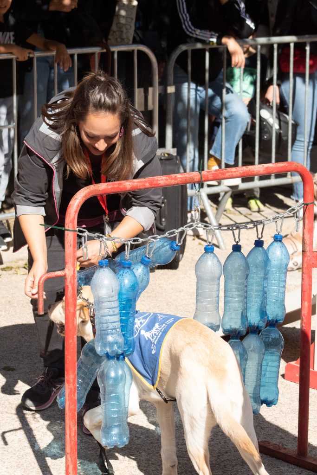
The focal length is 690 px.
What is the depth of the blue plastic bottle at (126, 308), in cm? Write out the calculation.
Edges: (126, 260), (132, 353)
Real size ≈ 37.7 cm
Size in pixels = √((132 - 126)² + (353 - 260)²) = 93 px
Depth = focal length × real size / size in pixels = 690 × 37.7 / 93 = 279.7 cm
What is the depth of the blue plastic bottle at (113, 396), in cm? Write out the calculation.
Edges: (108, 354), (112, 448)
Real size ≈ 38.5 cm
Size in pixels = √((112 - 108)² + (448 - 354)²) = 94 px
Depth = focal length × real size / size in pixels = 690 × 38.5 / 94 = 282.6 cm
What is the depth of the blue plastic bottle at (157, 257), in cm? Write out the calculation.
Edges: (117, 263), (175, 240)
Real size ≈ 27.0 cm
Size in pixels = √((175 - 117)² + (263 - 240)²) = 62 px
Depth = focal length × real size / size in pixels = 690 × 27.0 / 62 = 300.5 cm
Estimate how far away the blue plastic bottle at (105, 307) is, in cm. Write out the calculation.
Edges: (103, 259), (110, 356)
Real size ≈ 37.9 cm
Size in pixels = √((110 - 103)² + (356 - 259)²) = 97 px
Depth = focal length × real size / size in pixels = 690 × 37.9 / 97 = 269.6 cm
